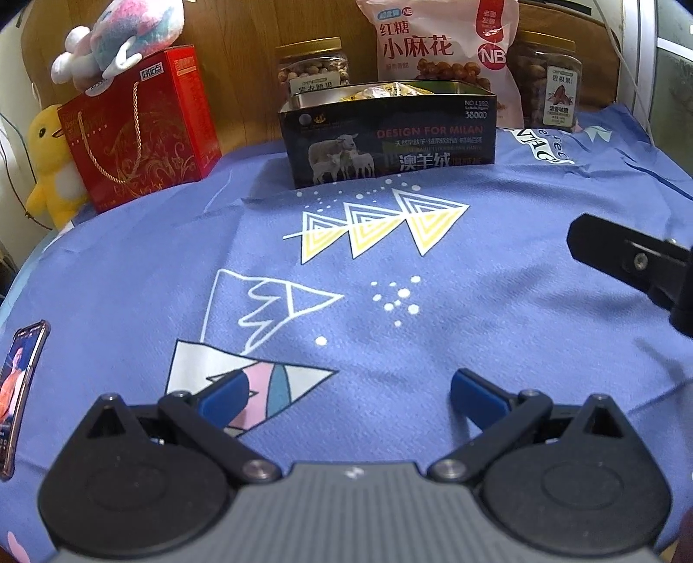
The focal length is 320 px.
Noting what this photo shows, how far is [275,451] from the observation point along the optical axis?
13.4 centimetres

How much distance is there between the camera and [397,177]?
0.922 ft

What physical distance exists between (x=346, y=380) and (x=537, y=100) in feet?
1.578

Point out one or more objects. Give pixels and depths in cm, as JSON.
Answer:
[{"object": "open black tin", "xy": [387, 138], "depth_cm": 26.3}, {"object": "snack bag", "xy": [441, 41], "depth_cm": 31.6}, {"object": "blue cloth", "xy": [497, 269], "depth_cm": 18.8}]

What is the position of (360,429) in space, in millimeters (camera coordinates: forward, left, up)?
(137, -3, -59)

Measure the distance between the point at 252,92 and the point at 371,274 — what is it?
1.333 feet

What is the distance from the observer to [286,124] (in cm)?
25.0

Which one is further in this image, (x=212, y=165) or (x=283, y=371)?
(x=212, y=165)

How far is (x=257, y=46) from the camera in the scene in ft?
1.176

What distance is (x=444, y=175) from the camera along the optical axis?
0.905 feet

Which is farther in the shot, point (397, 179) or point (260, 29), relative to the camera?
point (260, 29)

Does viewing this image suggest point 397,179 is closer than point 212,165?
Yes

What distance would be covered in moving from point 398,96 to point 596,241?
214mm

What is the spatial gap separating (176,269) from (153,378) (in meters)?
0.104

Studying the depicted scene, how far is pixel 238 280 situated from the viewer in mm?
214

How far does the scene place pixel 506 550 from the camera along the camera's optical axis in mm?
36

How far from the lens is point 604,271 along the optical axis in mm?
92

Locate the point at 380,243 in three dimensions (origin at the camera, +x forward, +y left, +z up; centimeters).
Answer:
(22.7, -1.9, 3.9)
